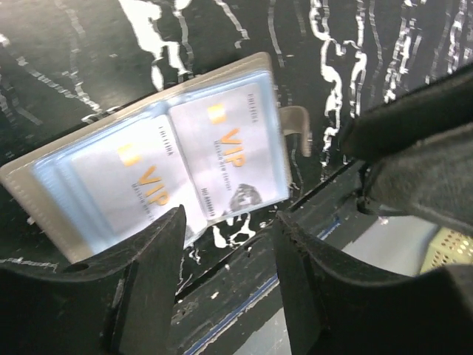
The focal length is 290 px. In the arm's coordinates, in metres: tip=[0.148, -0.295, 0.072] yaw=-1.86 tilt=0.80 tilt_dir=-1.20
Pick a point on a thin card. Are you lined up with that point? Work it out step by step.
Thin card: pixel (220, 129)
Spot straight below the gripper: (184, 188)
Gap right in the picture ≈ 0.022 m
Gap up in the picture ≈ 0.035 m
Picture right, in the arm's axes = (cos(yaw), sin(yaw)) = (cos(-1.86), sin(-1.86)) = (-0.285, -0.958)
Picture up, in the arm's axes = (-sin(yaw), cos(yaw)) = (0.958, -0.285)
Move = gap right × picture right + gap up × picture up = 0.022 × (-0.285, -0.958) + 0.035 × (0.958, -0.285) = (0.027, -0.031) m
New position = tip + move = (0.148, -0.295) + (0.027, -0.031) = (0.175, -0.326) m
Length of the move = √(0.027² + (-0.031)²) = 0.041 m
Lined up (within 0.02 m)? 0.041 ≥ 0.02, so no
